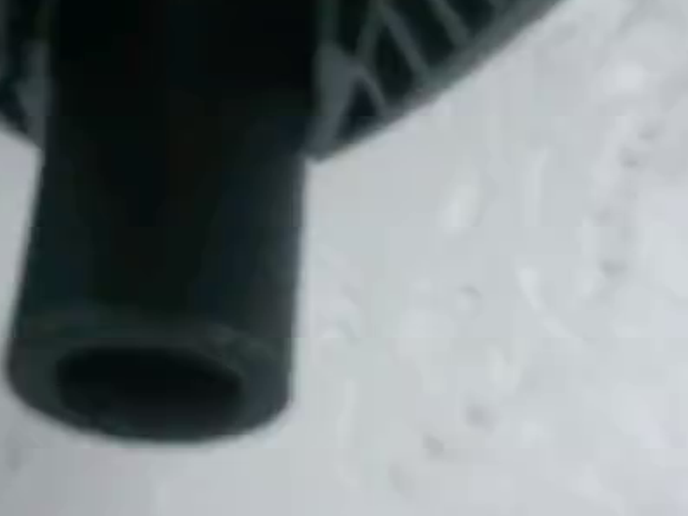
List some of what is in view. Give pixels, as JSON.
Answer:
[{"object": "black sleeve", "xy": [162, 265]}]

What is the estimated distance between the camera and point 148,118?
0.294 ft

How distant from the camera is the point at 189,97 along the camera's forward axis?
9.1 cm

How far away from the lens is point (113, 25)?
94 mm

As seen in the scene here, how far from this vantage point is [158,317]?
83 millimetres

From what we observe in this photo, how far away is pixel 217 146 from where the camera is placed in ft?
0.30

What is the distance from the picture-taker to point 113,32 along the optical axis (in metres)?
0.09

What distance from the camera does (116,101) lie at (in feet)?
0.30

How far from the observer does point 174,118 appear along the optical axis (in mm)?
90
